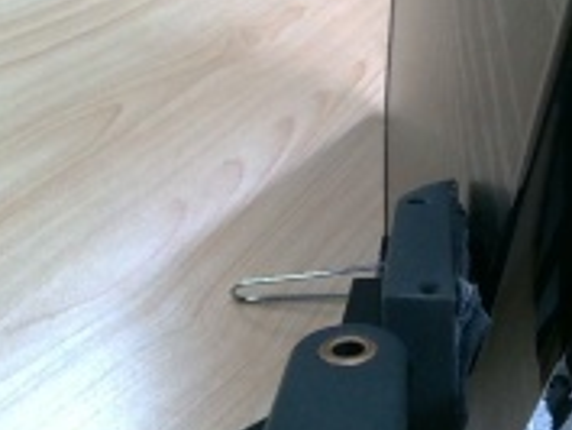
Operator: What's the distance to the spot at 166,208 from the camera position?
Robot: About 0.354 m from the camera.
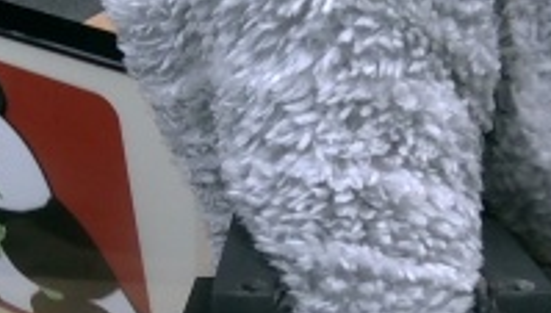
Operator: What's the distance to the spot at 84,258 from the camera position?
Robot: About 0.214 m from the camera.
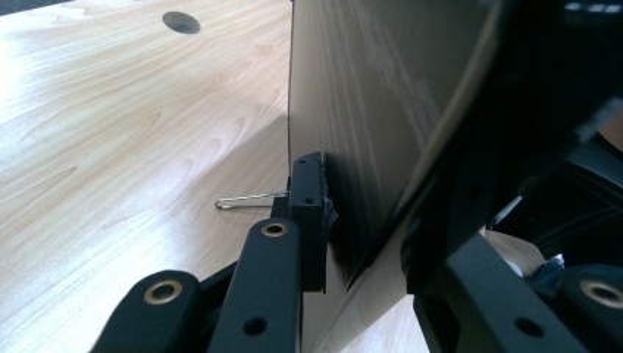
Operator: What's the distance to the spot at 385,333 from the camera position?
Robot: About 0.299 m from the camera.
